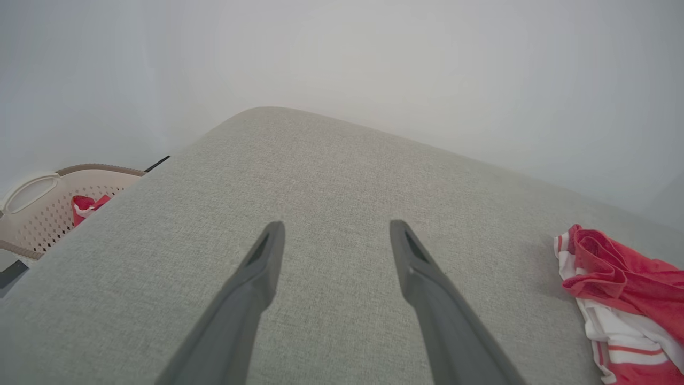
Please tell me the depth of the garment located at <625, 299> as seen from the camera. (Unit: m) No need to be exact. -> 0.23 m
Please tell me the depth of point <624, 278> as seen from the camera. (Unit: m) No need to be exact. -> 0.21 m
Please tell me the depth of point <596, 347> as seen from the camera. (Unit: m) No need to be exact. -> 0.22 m
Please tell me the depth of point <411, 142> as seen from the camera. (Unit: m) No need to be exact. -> 0.48 m
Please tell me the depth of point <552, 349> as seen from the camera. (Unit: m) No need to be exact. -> 0.21 m
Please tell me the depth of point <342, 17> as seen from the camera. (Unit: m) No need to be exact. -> 0.53 m
